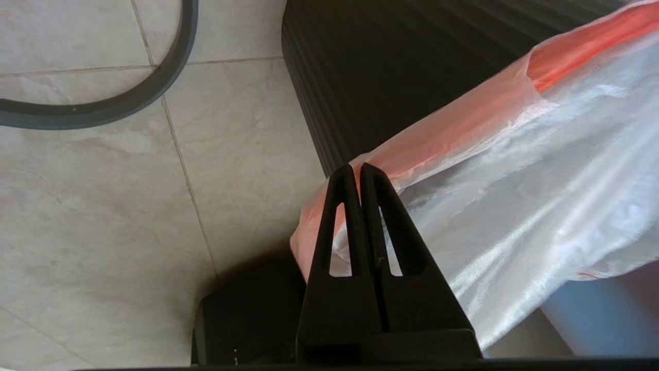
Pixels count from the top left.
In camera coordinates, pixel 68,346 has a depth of 63.5 centimeters.
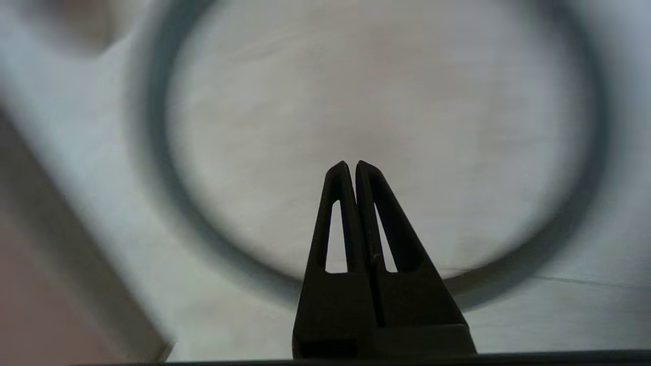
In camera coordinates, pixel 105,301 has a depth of 32.0 centimeters.
